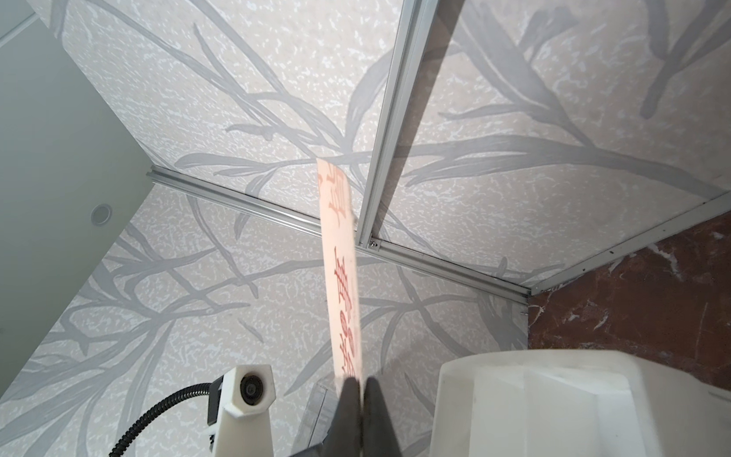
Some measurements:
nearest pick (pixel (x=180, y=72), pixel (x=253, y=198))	Pixel (x=180, y=72).
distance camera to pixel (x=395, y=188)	0.541 m.
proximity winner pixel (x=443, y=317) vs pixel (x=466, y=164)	Pixel (x=466, y=164).
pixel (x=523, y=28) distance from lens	0.283 m.
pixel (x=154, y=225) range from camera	0.692 m.
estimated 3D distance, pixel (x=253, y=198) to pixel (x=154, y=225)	0.237 m.
